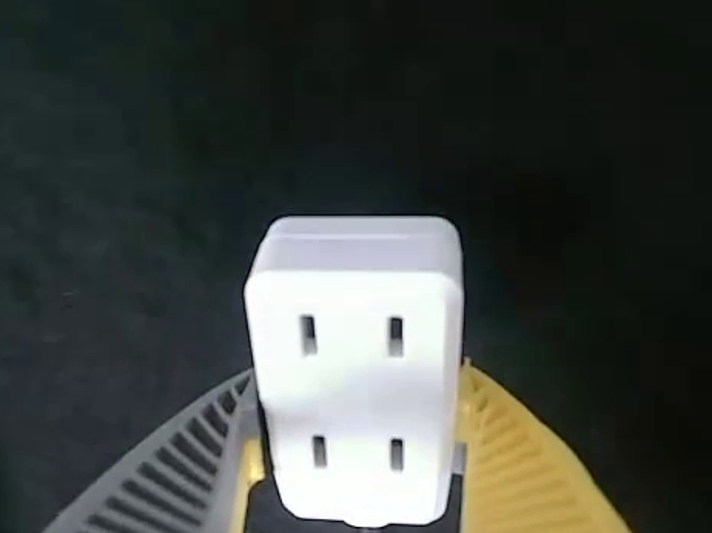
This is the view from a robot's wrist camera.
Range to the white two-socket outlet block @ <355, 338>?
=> About 10.7 cm.
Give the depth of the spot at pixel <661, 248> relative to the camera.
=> I'd say 13.4 cm.
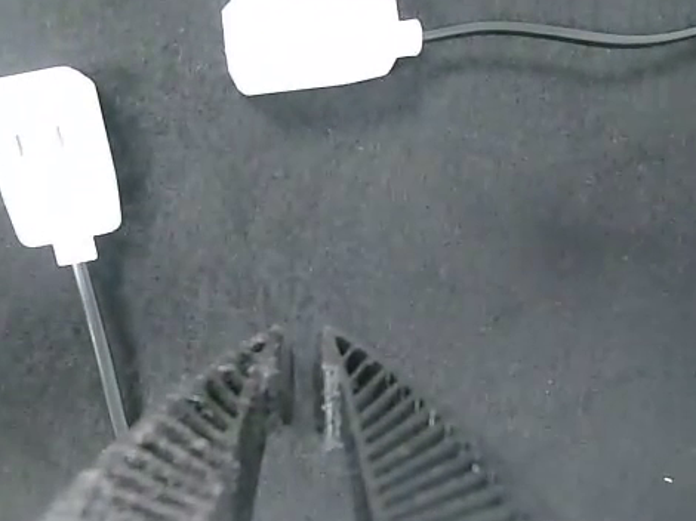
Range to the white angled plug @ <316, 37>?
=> About 18.9 cm.
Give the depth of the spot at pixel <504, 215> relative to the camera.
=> I'd say 21.9 cm.
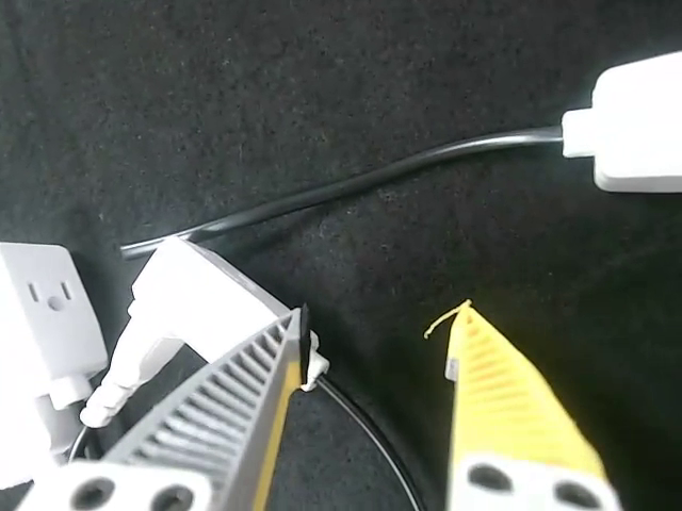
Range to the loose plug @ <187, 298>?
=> About 14.0 cm.
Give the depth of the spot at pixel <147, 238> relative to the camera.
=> I'd say 17.5 cm.
